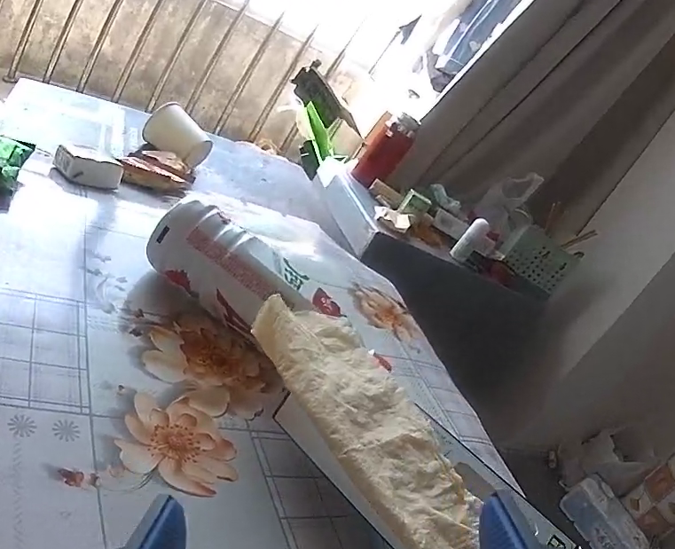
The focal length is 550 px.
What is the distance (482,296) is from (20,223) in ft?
3.422

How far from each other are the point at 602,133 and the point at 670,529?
47.15 inches

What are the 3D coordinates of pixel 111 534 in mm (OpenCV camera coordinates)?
(-107, 117, 218)

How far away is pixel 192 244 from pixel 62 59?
6.645 feet

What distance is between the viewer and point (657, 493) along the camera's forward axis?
133.6 cm

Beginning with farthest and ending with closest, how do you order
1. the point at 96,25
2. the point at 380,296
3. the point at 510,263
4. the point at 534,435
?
the point at 96,25 > the point at 534,435 > the point at 510,263 > the point at 380,296

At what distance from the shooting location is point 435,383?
0.505 m

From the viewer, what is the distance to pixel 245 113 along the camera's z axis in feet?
7.455

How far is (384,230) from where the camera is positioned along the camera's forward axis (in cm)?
107.4

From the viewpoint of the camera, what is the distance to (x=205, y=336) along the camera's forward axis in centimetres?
38.6

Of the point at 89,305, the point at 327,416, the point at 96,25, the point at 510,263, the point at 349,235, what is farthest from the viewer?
the point at 96,25

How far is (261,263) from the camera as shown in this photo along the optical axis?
0.379 metres

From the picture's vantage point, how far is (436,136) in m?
1.336

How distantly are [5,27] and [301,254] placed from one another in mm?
1982

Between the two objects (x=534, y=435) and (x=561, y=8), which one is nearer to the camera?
(x=561, y=8)

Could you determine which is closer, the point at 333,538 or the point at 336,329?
the point at 333,538

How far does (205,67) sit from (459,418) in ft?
6.638

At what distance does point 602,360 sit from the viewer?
1371 millimetres

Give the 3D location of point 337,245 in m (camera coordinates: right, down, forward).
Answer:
(0.000, -0.041, 0.754)

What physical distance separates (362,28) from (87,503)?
225.8 cm

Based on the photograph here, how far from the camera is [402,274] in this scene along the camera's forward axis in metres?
1.124

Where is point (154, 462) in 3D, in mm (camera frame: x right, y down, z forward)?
(-99, 98, 268)

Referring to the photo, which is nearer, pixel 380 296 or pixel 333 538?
pixel 333 538
